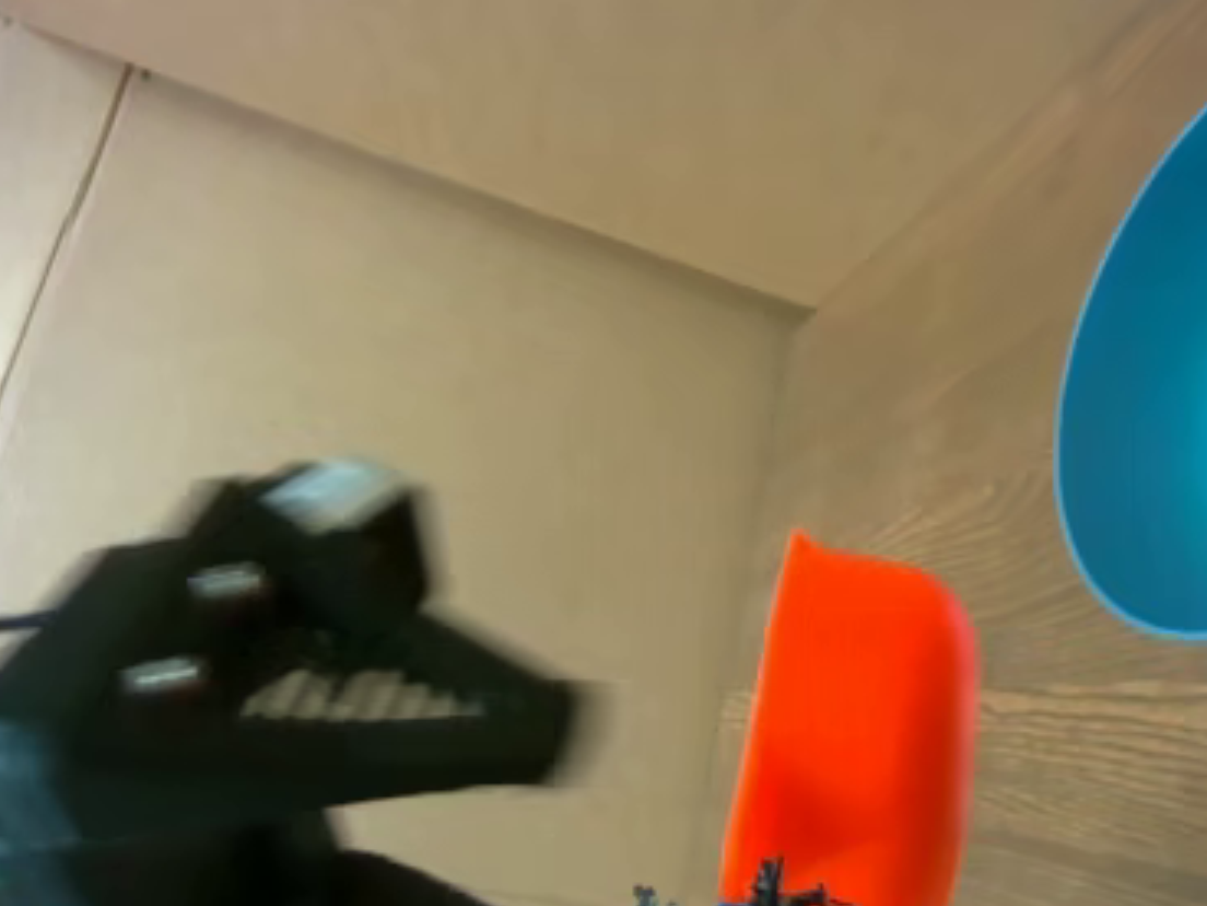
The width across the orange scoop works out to 1.2 inches.
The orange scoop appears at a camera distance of 5.3 inches.
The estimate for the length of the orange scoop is 1.8 inches.
